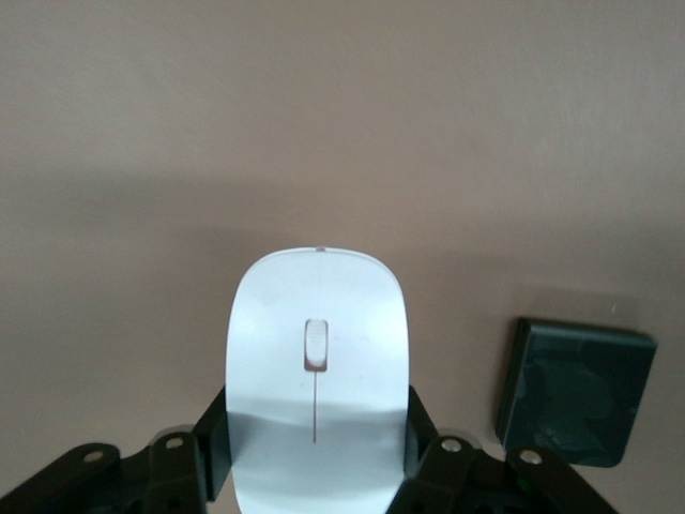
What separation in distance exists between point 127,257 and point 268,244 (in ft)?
0.276

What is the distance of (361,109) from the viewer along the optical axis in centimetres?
21.8

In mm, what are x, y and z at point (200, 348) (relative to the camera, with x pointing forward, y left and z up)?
(253, 89, -53)

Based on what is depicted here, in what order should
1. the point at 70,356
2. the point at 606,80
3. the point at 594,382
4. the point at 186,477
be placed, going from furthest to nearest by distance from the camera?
the point at 70,356, the point at 594,382, the point at 606,80, the point at 186,477

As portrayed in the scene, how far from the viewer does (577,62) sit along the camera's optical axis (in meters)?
0.209

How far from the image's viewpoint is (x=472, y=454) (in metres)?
0.110

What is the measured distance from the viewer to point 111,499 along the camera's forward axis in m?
0.102

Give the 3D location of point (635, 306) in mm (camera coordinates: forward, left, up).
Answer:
(237, -166, -26)

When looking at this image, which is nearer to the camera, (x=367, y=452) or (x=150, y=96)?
(x=367, y=452)

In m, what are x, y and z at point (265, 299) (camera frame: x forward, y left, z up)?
(0.127, 0.024, -0.011)

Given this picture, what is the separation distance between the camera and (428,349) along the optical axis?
247mm

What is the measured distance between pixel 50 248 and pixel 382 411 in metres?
0.225

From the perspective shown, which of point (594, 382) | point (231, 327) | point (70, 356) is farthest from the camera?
point (70, 356)

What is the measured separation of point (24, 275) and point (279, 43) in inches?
8.00

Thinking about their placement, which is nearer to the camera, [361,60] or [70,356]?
[361,60]

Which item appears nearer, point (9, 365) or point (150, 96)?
point (150, 96)

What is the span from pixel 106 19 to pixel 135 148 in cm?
6.5

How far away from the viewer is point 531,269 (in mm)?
234

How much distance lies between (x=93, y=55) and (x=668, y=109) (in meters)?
0.301

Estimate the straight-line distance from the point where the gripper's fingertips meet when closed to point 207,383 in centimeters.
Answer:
12.2

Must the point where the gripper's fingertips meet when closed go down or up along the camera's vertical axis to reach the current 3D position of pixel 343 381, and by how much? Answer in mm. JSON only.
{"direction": "up", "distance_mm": 26}

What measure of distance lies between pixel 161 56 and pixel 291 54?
6.9 cm

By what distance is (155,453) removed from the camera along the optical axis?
0.107 m

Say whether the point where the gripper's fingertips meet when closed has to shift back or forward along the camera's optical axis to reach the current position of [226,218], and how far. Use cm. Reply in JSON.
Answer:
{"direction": "forward", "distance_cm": 7.0}

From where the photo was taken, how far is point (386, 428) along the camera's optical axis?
0.422 ft

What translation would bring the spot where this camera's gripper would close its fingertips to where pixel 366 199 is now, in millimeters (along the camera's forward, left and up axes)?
(64, -22, 96)

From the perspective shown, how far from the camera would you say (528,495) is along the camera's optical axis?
0.100m
